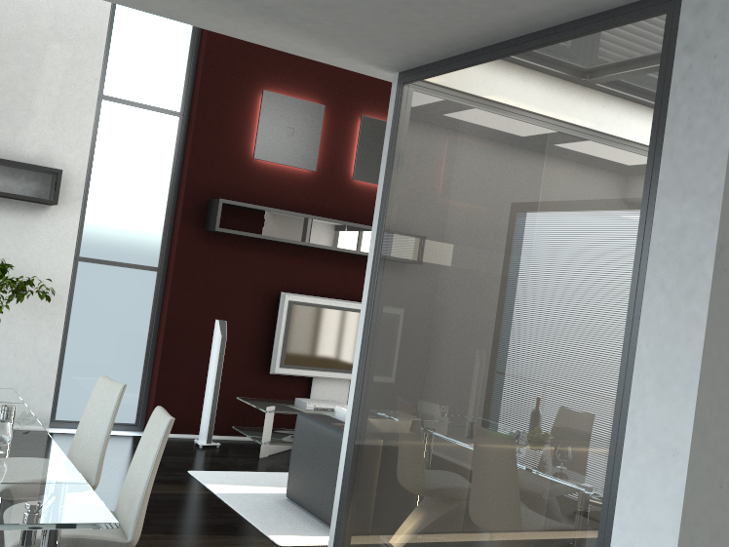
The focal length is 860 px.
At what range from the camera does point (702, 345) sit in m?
2.48

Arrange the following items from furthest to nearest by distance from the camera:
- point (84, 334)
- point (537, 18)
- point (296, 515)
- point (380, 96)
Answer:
1. point (380, 96)
2. point (84, 334)
3. point (296, 515)
4. point (537, 18)

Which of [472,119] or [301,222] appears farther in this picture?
[301,222]

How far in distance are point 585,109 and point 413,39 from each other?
3.10ft

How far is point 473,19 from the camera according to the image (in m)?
3.32

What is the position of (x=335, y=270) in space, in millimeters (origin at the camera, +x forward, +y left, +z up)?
(8964, 298, 30)

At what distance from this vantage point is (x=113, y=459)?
6.96 metres

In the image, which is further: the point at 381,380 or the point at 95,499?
the point at 381,380

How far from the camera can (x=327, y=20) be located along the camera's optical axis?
359 centimetres

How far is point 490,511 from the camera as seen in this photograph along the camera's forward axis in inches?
127

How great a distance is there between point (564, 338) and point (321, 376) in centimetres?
591

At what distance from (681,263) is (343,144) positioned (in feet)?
21.6

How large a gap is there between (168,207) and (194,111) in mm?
942

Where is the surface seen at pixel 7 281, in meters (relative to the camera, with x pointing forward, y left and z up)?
(6.71, 2.76, -0.06)

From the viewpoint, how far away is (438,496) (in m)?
3.52

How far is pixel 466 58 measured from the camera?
12.3 feet

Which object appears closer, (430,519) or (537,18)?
(537,18)

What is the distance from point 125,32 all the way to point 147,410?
11.6ft

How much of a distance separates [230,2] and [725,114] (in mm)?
2004

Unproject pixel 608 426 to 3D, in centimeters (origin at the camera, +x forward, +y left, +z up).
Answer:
(276, -78, -49)

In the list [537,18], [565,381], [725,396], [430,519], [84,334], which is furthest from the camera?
[84,334]

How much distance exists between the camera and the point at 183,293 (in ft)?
26.9

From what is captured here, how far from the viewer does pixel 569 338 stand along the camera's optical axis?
2.97 meters
